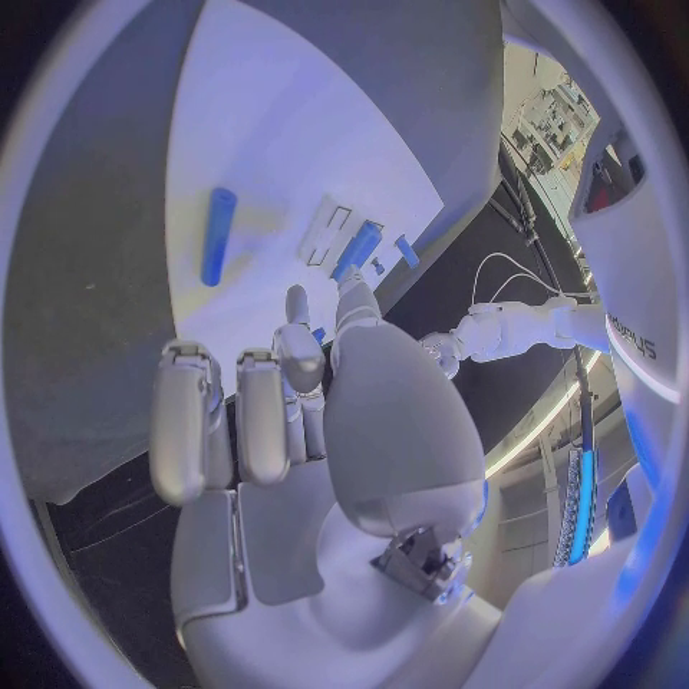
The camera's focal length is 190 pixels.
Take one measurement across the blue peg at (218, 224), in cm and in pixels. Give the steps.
Physical span ≈ 4.9 cm
Edges: (208, 286), (225, 188)
Span in the image = √((225 - 208)² + (286 - 188)²) = 99 px
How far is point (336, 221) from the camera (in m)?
0.15
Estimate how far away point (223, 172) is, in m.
0.07
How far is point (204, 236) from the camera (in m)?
0.09
